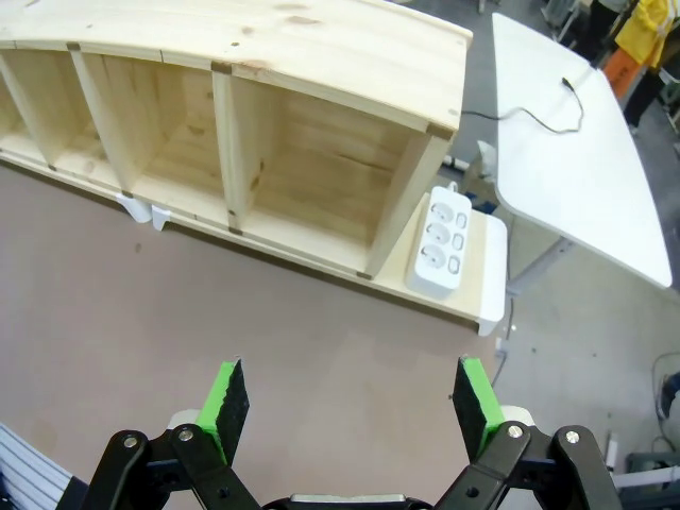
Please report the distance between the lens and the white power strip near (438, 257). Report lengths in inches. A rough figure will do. The depth of the white power strip near (438, 257) is 21 inches.
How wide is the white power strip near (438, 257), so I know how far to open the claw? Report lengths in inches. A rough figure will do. The real width of the white power strip near (438, 257) is roughly 3 inches.
